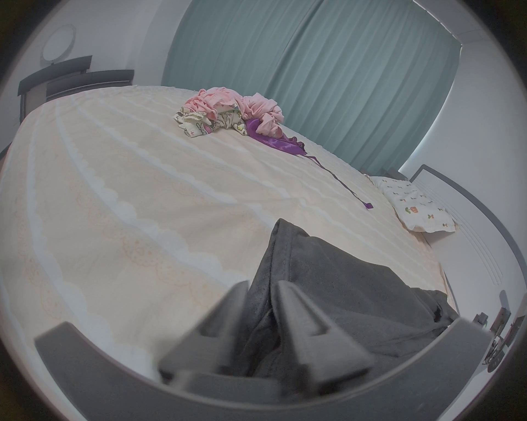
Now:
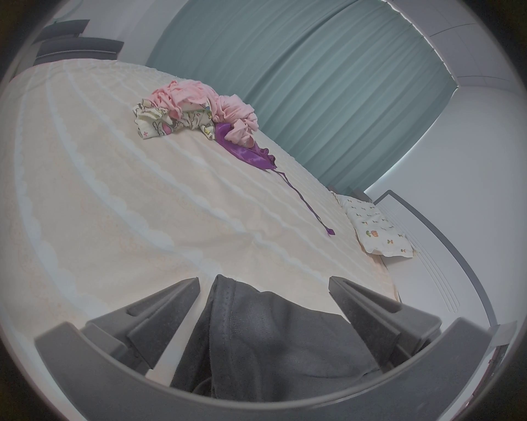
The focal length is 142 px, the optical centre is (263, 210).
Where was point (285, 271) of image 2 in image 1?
[330, 229]
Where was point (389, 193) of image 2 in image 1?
[423, 168]
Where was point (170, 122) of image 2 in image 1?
[209, 123]
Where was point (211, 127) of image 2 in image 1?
[242, 125]
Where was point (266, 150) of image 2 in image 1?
[294, 139]
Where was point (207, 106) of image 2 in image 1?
[236, 106]
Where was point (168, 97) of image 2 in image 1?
[203, 102]
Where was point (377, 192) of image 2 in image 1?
[412, 169]
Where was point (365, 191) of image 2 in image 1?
[399, 170]
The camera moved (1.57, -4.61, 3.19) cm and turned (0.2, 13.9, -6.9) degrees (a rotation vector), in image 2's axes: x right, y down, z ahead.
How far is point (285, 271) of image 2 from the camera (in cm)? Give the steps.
Match in image 1: (330, 229)
Lens distortion: small
Corrected for the turn = (330, 229) rotated by (-0.2, -13.9, 6.9) degrees = (289, 233)
Disparity in y = 233 - 271 = -38 px
Pixels from centre = 233 - 210 = 23 px
Depth = (focal length * move down - pixels from centre * move ahead) / disparity = (142 * (-4.61) - 23 * 3.19) / (-38) = (-654.62 - 73.37) / (-38) = -727.99 / (-38) = 19.2 cm
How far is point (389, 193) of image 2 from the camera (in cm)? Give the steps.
Match in image 1: (423, 168)
Lens distortion: too large to triangulate
Depth by eye ≈ 107.2 cm
